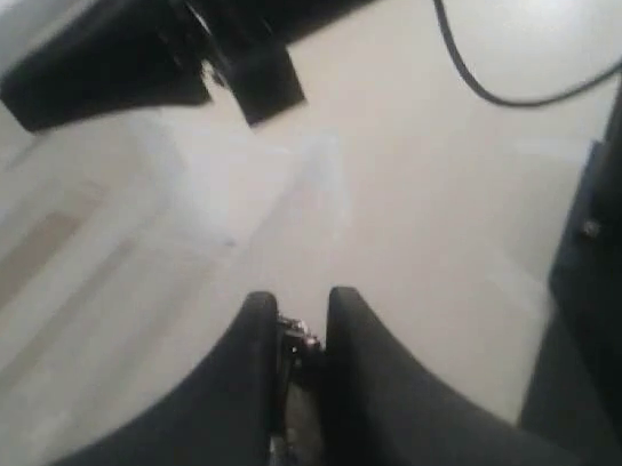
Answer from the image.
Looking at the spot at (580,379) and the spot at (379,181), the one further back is the spot at (379,181).
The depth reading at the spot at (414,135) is 44 cm.
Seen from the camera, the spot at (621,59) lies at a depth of 44 cm.
